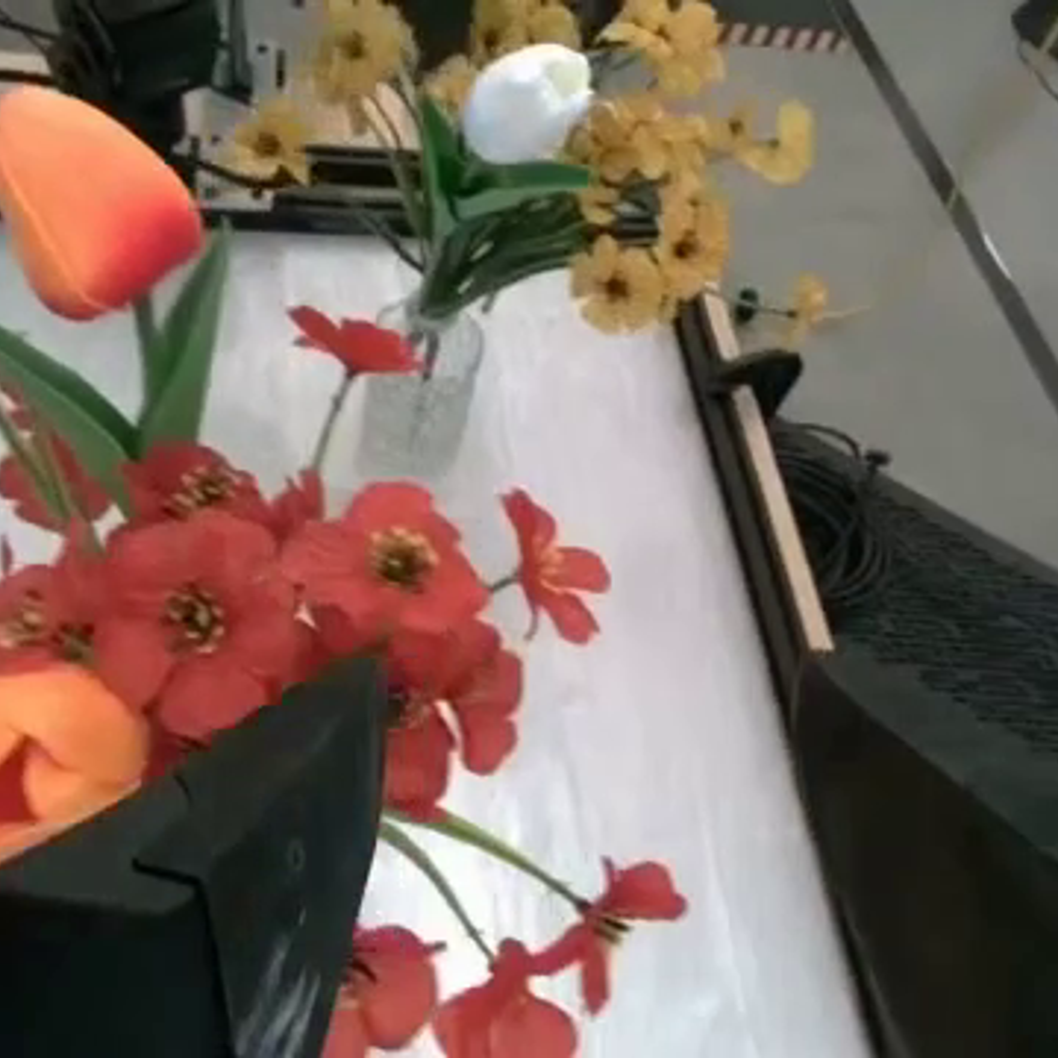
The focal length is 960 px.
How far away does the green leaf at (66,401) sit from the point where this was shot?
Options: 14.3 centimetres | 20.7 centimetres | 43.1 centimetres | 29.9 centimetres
20.7 centimetres
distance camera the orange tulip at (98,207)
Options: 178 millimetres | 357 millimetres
178 millimetres
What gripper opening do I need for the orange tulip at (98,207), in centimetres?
3.0 centimetres
